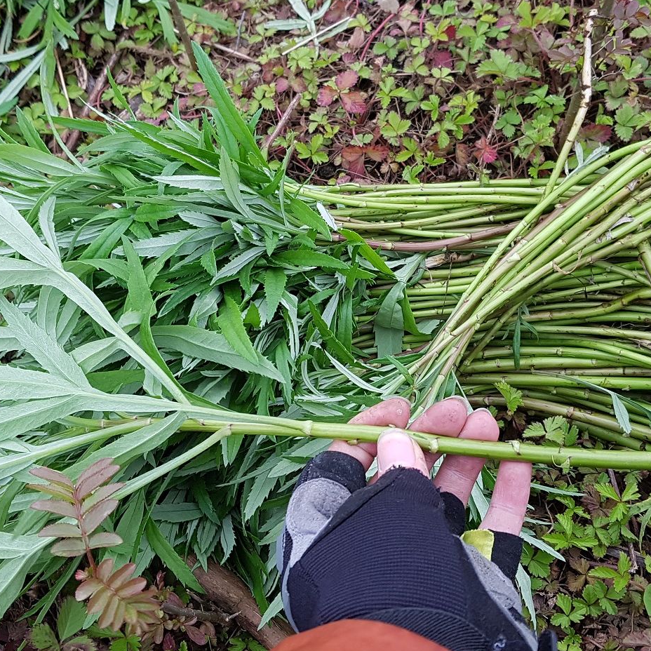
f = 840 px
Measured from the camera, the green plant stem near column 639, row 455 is 38cm away.
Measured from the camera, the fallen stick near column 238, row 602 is 47cm away.
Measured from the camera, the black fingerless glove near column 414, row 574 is 32cm away.
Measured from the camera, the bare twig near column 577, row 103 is 54cm away.
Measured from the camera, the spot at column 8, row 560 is 36cm away.
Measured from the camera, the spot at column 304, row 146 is 59cm away.
